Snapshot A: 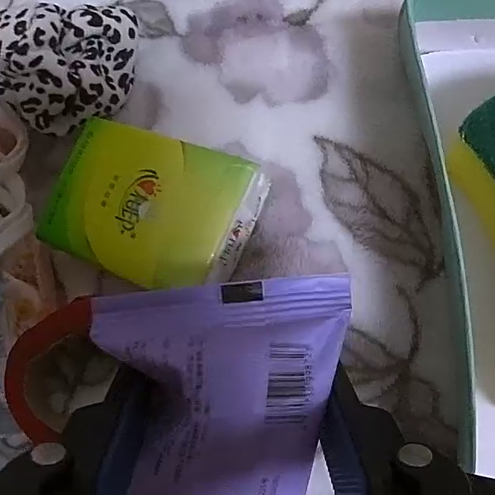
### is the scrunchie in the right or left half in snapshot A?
left

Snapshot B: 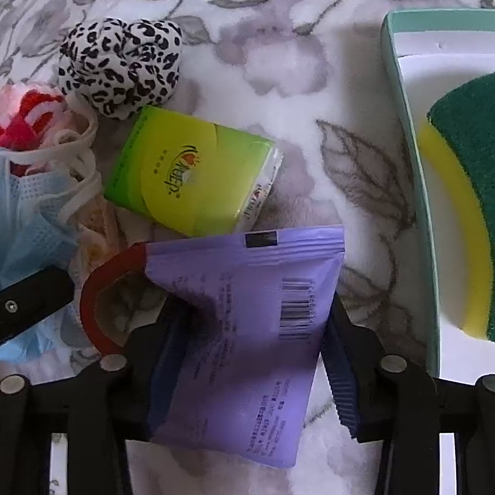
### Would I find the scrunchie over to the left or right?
left

